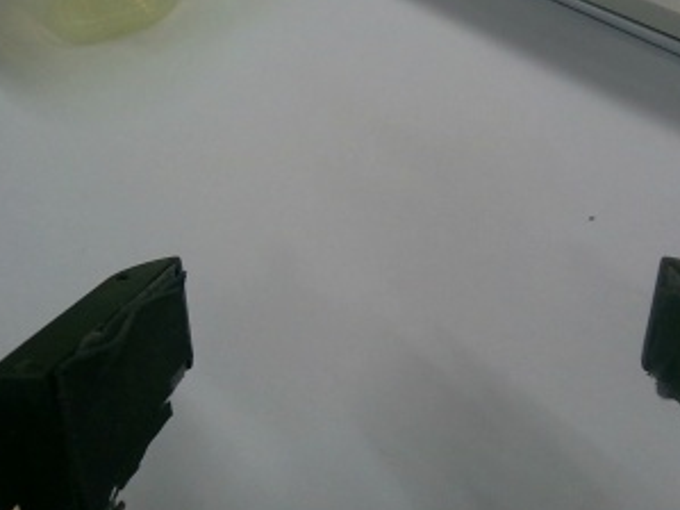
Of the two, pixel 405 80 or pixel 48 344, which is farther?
pixel 405 80

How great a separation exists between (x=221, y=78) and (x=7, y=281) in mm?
114

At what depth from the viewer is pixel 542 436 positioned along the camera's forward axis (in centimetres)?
12.8

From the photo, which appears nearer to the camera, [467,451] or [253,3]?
[467,451]

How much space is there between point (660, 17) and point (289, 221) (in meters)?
0.171

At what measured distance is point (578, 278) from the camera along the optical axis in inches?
5.90

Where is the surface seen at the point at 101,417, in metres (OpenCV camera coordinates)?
(-0.032, 0.022, 0.068)

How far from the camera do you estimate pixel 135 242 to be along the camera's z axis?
0.580 feet

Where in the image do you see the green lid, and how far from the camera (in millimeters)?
(103, 1), 257 millimeters

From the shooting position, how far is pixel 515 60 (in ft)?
0.669

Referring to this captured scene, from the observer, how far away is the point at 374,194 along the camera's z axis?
176mm

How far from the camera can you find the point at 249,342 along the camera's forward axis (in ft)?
0.501

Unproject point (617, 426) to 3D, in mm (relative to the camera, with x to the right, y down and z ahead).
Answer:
(74, 46, 127)

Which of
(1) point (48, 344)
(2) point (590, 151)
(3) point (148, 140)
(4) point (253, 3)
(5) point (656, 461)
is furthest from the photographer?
(4) point (253, 3)

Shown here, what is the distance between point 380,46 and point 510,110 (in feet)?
0.219

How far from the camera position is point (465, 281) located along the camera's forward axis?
154 mm

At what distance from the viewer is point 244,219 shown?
0.580 feet

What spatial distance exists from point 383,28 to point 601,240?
0.449 ft
